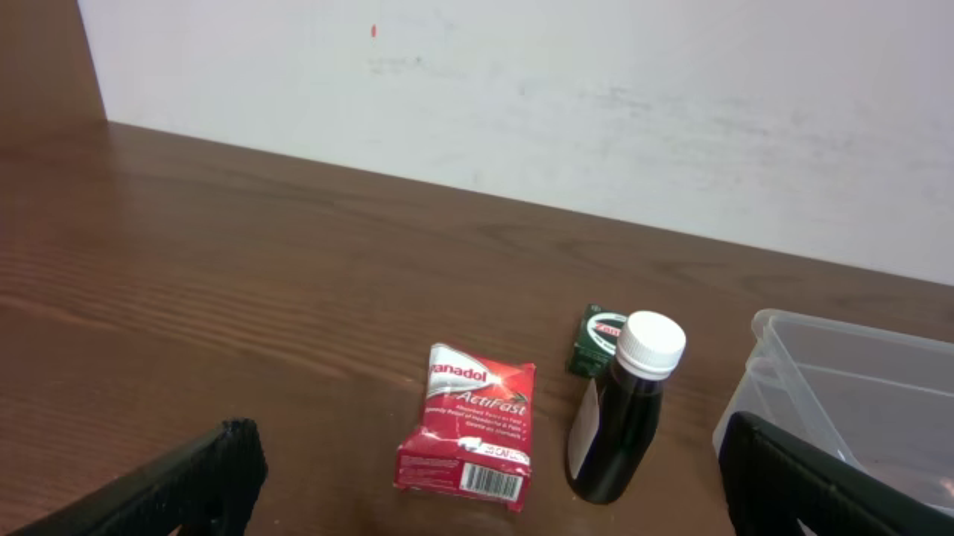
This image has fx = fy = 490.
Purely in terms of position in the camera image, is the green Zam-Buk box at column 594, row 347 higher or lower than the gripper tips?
higher

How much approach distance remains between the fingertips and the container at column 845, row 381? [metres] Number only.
0.156

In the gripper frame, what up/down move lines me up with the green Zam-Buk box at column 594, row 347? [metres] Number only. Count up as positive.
-0.134

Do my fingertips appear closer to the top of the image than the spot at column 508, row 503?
yes

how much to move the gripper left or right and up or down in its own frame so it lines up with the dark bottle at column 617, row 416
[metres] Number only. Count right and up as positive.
+0.068, -0.099

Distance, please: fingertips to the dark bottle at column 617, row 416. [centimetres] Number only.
16.5

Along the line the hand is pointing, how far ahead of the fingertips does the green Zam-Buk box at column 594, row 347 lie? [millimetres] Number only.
222

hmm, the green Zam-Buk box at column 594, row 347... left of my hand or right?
right

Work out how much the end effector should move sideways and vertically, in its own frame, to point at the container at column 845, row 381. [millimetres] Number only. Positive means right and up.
+216, -113

